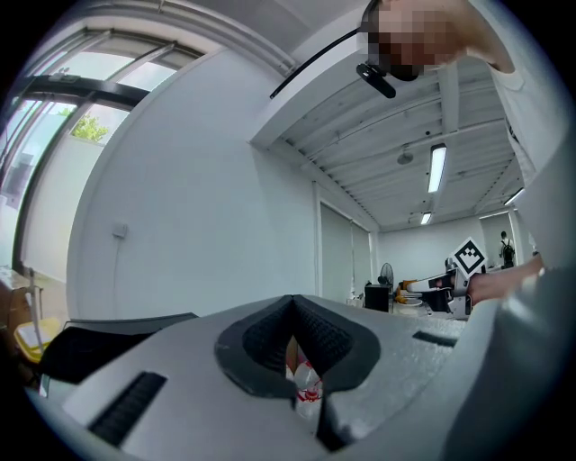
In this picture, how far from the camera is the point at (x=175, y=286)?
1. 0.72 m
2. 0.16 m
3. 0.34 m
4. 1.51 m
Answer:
1.
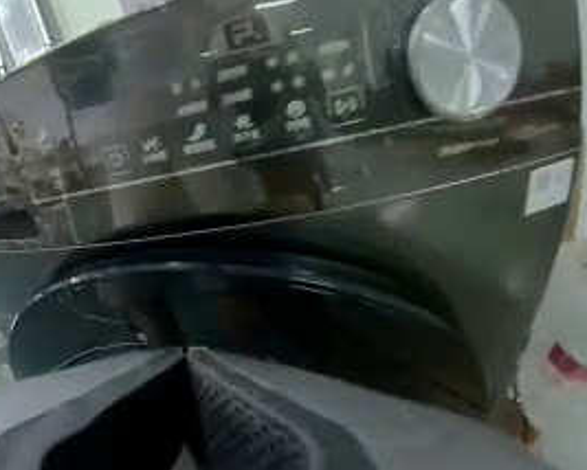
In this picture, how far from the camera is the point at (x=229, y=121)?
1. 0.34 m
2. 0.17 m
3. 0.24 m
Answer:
2.
